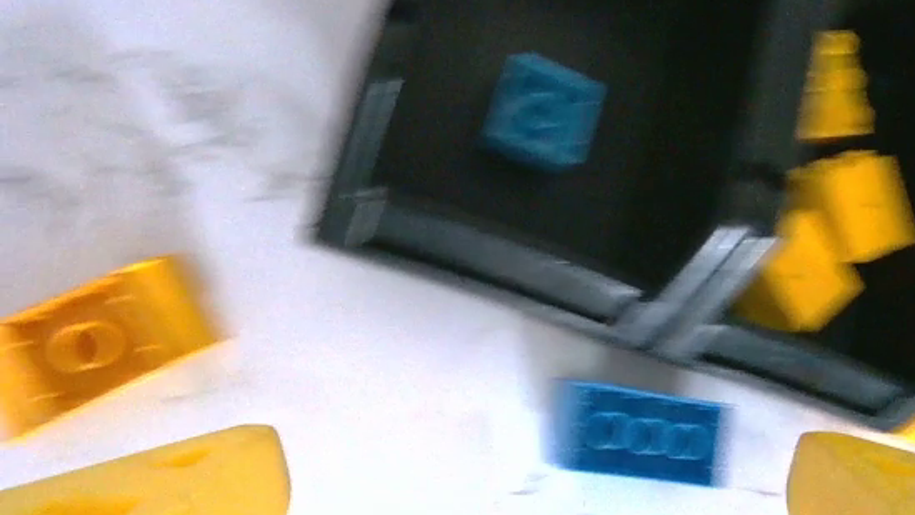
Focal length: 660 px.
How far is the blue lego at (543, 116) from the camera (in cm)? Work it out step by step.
Physical size ~ 3.7 cm
Edge pixels: (527, 164), (560, 66)
Size in the image = sqrt((560 - 527)**2 + (164 - 66)**2) = 103 px
Depth = focal length * physical size / size in the image = 660 * 3.7 / 103 = 23.7 cm
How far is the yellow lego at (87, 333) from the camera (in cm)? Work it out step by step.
Physical size ~ 3.0 cm
Edge pixels: (69, 293), (113, 388)
Size in the image = sqrt((113 - 69)**2 + (388 - 293)**2) = 105 px
Depth = focal length * physical size / size in the image = 660 * 3.0 / 105 = 18.9 cm
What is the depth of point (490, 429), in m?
0.240
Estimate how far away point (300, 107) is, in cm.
23.0
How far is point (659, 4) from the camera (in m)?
0.281
